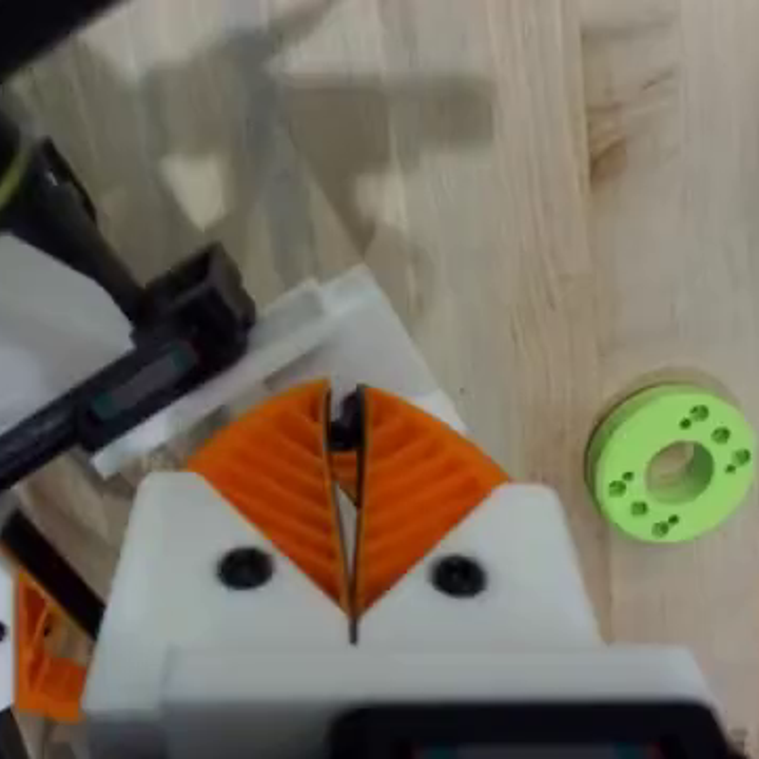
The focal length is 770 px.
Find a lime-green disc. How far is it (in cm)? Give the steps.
Position in the image: (671, 464)
Endpoints: (612, 522), (729, 406)
Apparent span = sqrt((729 - 612)**2 + (522 - 406)**2) = 165 px
True span ~ 8.5 cm
Depth = focal length * true span / apparent span = 770 * 8.5 / 165 = 39.7 cm
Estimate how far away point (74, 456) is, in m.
0.402
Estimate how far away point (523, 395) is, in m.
0.410
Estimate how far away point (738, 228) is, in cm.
39.1
